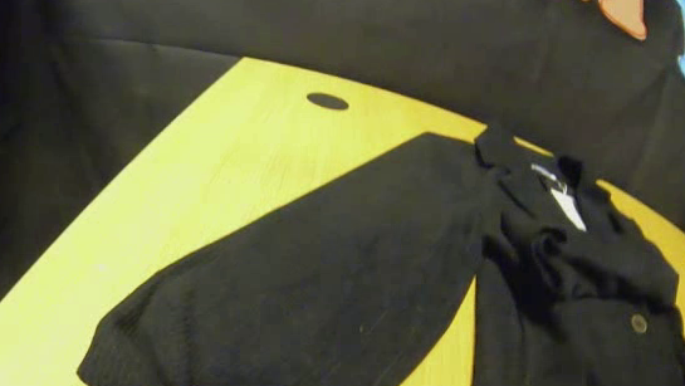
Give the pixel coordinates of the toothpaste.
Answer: No toothpaste in view
